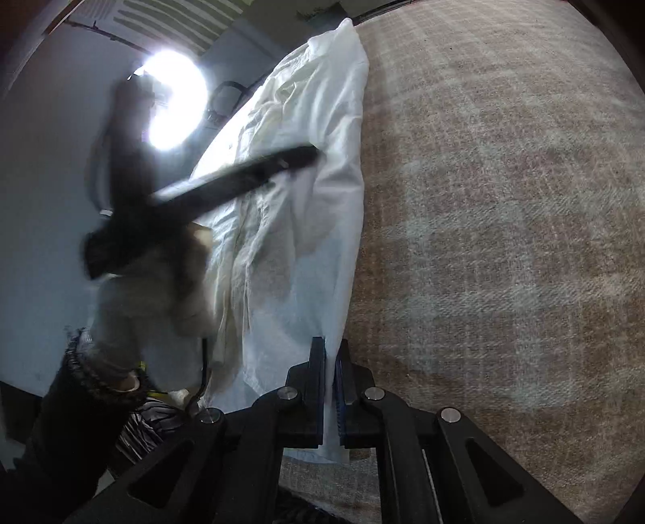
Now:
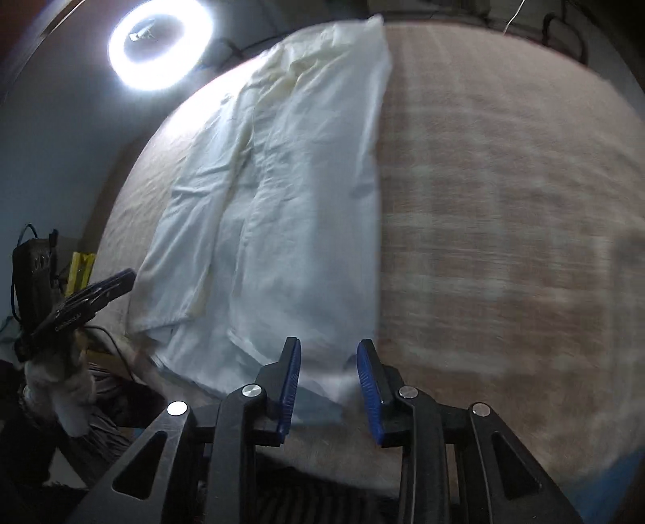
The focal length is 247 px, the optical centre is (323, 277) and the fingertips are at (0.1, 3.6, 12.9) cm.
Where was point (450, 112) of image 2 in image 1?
[432, 91]
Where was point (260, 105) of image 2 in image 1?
[254, 143]
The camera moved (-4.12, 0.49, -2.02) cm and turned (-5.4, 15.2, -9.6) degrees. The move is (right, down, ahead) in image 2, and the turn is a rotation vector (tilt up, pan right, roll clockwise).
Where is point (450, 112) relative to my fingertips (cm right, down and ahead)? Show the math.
Same point in image 1: (432, 91)
Lens distortion: noticeable, but triangulation still works here
Corrected for the turn = (432, 91) rotated by (5.4, -15.2, 9.6) degrees = (395, 88)
Disparity in x = 395 - 450 = -55 px
Pixels from centre = 395 - 323 = 72 px
Depth = (focal length * move right - pixels from centre * move ahead) / disparity = (247 * (-4.12) - 72 * (-2.02)) / (-55) = (-1017.64 - (-145.44)) / (-55) = -872.2 / (-55) = 15.9 cm
Right of the camera ≈ 11.1 cm
Down from the camera ≈ -14.4 cm
Offset = (right, down, depth) - fingertips = (11.1, -14.4, 15.9) - (0.1, 3.6, 12.9) = (11.0, -18.0, 3.0) cm
Between the fingers? no
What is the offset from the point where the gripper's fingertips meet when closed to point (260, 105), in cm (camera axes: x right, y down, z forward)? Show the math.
Same point in image 1: (254, 143)
Lens distortion: too large to triangulate
Depth ≈ 22.8 cm
Right of the camera ≈ -7.3 cm
Down from the camera ≈ -19.9 cm
Offset = (right, down, depth) - fingertips = (-7.3, -19.9, 22.8) - (0.1, 3.6, 12.9) = (-7.4, -23.5, 9.9) cm
Between the fingers? no
